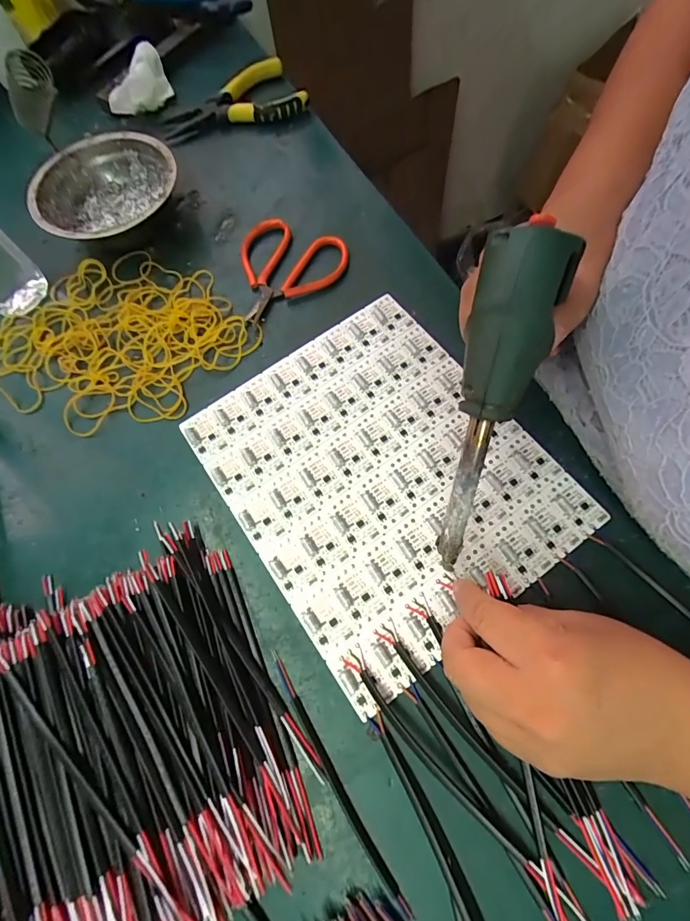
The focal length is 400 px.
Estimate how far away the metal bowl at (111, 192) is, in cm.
37.1
